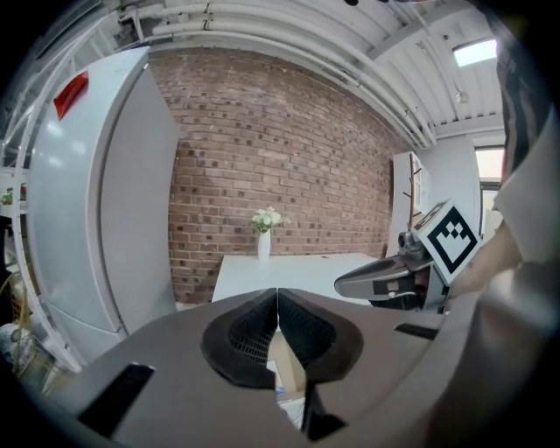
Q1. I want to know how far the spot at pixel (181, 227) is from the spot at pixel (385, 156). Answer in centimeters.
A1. 228.5 cm.

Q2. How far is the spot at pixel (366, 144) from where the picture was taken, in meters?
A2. 1.185 m.

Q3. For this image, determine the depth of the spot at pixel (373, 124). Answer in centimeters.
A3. 122.3 cm.

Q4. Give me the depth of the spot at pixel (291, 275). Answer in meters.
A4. 0.673 m.

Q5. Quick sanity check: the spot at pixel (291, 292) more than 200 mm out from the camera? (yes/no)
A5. No.

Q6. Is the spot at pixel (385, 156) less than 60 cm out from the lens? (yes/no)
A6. No.

